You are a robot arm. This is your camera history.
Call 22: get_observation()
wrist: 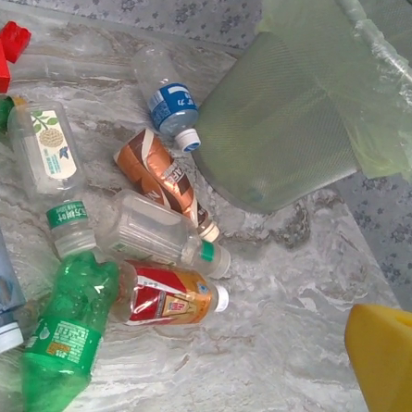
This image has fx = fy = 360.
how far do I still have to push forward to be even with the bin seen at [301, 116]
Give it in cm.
33.6 cm
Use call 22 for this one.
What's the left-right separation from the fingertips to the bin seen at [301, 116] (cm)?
15.6 cm to the right
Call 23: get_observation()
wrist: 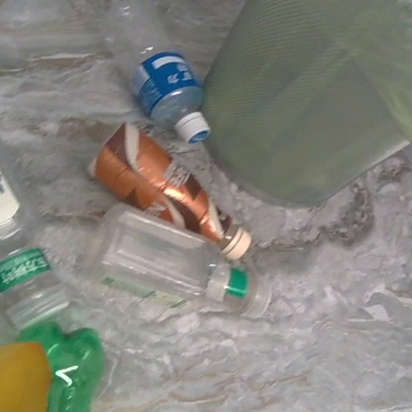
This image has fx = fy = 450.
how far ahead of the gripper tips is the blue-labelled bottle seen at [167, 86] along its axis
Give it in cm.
38.3 cm
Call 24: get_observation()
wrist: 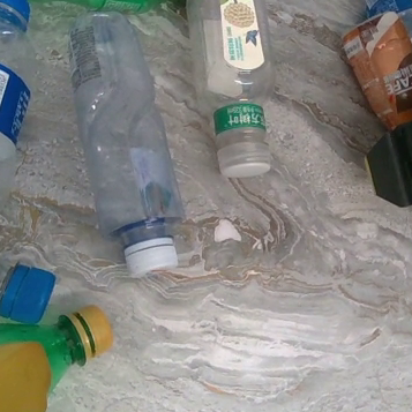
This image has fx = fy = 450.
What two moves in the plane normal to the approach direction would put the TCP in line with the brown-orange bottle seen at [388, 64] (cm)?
10.4 cm to the right, then 0.4 cm up
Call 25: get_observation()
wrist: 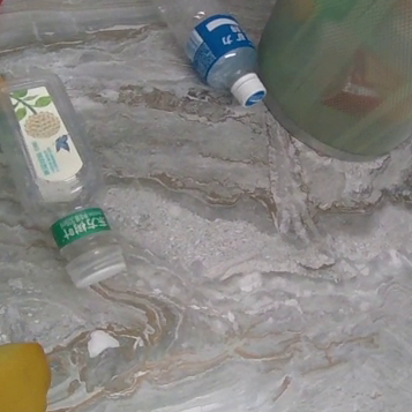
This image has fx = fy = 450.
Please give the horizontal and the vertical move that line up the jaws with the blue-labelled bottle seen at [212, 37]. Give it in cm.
5.9 cm to the left, then 2.1 cm up
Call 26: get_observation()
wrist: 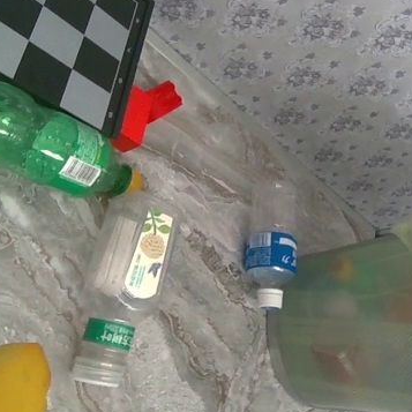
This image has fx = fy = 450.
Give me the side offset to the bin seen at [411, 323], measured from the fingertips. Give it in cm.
14.5 cm to the right
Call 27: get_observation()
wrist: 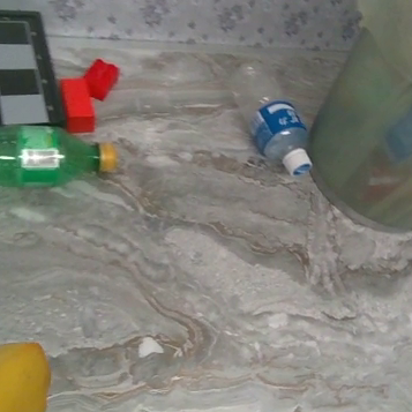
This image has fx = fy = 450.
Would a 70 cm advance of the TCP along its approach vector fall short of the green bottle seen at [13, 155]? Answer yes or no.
no
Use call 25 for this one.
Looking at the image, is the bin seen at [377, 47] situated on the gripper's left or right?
right
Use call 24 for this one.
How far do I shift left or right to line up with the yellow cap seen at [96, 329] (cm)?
10.2 cm to the left
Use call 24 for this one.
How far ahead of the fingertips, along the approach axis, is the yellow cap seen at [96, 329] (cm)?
13.5 cm
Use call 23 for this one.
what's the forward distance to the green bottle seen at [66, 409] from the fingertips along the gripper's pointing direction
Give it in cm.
12.7 cm
